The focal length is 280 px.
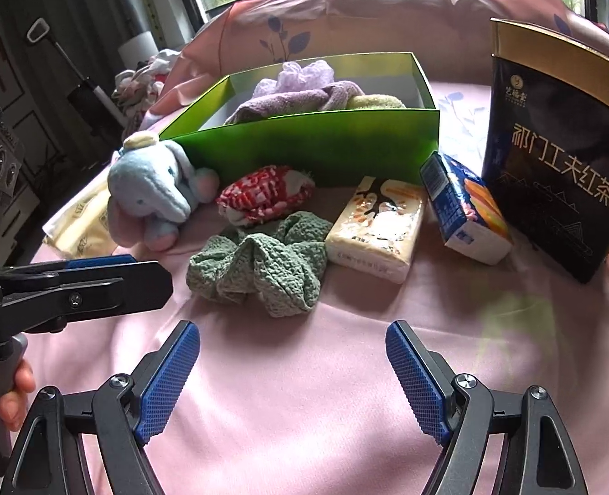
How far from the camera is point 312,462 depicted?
0.105 m

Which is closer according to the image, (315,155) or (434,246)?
(434,246)

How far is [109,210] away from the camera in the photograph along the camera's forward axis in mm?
191

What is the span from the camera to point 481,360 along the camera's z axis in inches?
4.71

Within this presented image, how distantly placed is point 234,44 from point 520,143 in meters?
0.612

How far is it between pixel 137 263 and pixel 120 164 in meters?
0.140

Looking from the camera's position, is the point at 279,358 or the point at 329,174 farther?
the point at 329,174

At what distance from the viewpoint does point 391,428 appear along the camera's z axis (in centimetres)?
10.9

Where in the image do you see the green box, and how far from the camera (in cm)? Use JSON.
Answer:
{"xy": [323, 141], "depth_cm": 20.5}

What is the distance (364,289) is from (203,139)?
18.4 centimetres

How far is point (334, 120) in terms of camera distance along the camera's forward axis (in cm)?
18.8

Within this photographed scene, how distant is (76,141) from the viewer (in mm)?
1509

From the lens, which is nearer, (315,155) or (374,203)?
(374,203)

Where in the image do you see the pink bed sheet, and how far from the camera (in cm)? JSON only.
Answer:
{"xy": [296, 392], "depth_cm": 13.3}

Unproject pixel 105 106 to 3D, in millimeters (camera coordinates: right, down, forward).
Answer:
(-921, -665, 945)

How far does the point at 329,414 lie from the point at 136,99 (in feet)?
2.657

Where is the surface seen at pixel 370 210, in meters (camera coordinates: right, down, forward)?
(0.043, -0.024, 0.176)

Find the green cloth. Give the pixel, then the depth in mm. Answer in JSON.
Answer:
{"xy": [257, 264], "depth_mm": 152}

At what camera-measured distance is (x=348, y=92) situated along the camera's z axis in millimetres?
231

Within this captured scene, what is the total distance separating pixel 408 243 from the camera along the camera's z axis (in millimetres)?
155
